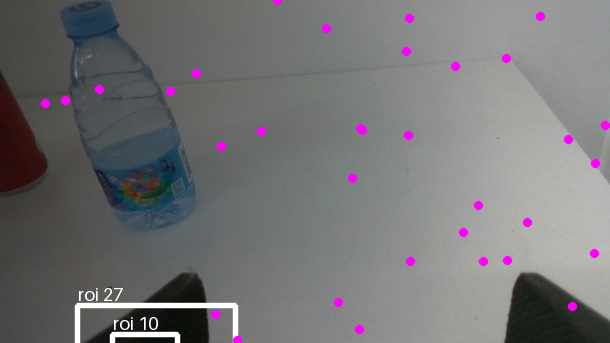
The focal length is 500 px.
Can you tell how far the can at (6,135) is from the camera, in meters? Approximately 0.421 metres
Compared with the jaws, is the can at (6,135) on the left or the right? Left
